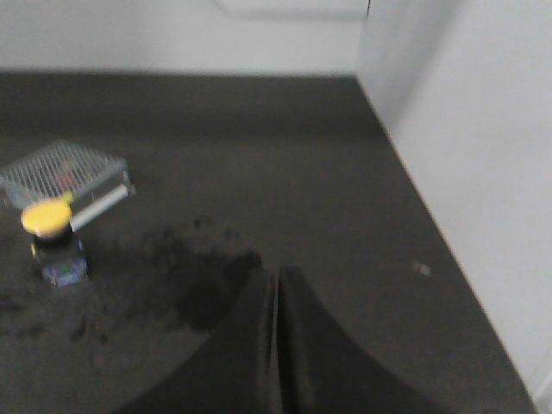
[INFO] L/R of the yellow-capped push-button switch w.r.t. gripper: Left.
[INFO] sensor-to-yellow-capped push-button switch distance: 0.364 m.
